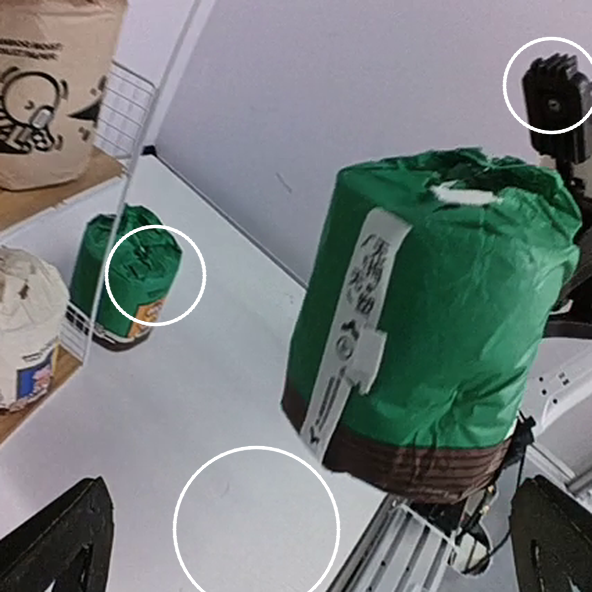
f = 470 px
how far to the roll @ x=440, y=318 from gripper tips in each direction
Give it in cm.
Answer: right: 4, up: 1, forward: 7
